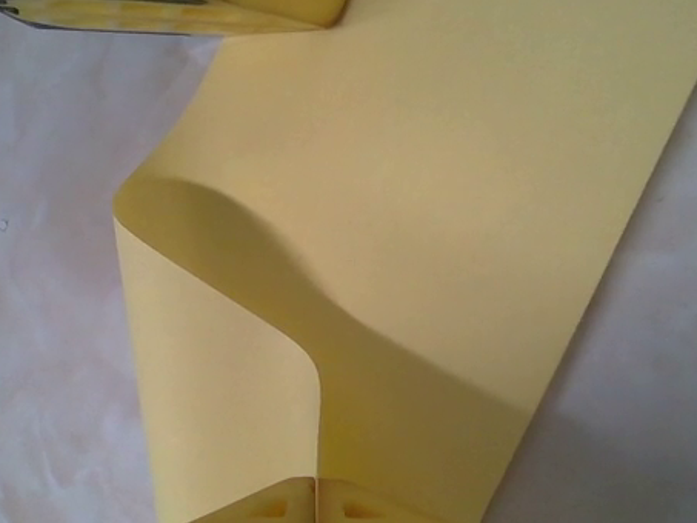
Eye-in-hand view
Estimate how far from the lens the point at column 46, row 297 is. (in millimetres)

154 mm.

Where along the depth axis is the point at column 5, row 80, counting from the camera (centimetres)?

18.3 cm.

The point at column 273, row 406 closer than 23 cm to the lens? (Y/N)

Y.

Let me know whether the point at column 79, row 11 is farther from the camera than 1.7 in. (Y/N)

Y.

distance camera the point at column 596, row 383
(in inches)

3.6 in.

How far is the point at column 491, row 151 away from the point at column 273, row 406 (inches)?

2.4 in.

